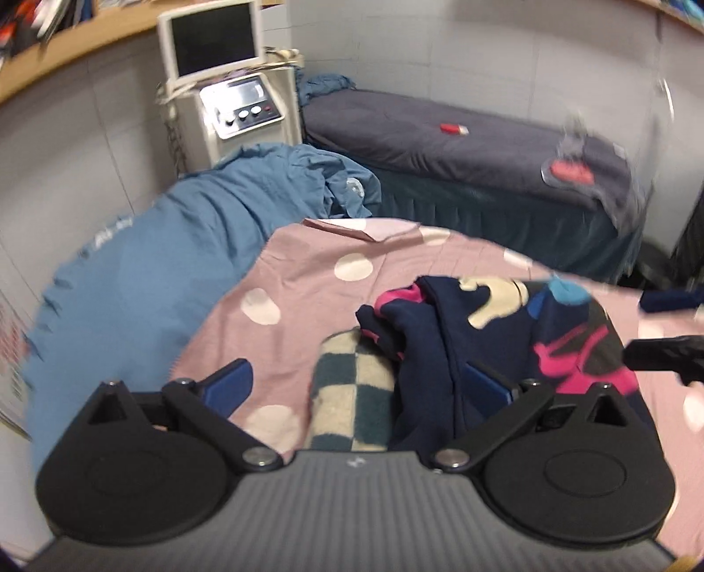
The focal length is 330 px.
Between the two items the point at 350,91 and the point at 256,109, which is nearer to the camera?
the point at 256,109

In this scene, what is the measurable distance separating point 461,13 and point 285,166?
1.480 metres

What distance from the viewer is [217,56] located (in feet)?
2.629

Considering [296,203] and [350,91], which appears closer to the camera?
[296,203]

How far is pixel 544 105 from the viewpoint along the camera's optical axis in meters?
1.268

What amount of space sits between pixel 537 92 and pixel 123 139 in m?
1.851

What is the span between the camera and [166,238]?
482 millimetres

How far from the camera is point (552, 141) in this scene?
3.607ft

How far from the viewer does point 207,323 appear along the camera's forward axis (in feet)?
1.306

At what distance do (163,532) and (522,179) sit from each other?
1108mm

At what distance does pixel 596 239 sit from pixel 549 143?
0.463 metres

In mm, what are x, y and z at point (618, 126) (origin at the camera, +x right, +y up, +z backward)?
(1229, 738, -1039)

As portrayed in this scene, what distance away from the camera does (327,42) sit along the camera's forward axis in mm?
1853

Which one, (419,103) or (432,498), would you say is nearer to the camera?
(432,498)

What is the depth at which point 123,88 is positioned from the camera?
2.537ft

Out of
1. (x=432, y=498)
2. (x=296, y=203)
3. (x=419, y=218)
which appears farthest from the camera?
(x=419, y=218)

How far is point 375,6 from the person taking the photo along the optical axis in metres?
1.486

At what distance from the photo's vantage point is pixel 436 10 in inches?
51.02

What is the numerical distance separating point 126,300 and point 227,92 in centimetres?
79.4

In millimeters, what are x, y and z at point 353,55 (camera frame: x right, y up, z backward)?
(-30, 1526, -1805)

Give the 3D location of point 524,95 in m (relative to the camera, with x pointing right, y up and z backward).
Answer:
(0.848, 0.959, -1.310)

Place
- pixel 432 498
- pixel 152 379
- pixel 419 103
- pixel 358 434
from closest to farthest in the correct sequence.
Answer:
1. pixel 432 498
2. pixel 358 434
3. pixel 152 379
4. pixel 419 103

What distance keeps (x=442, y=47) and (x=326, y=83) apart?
0.775m
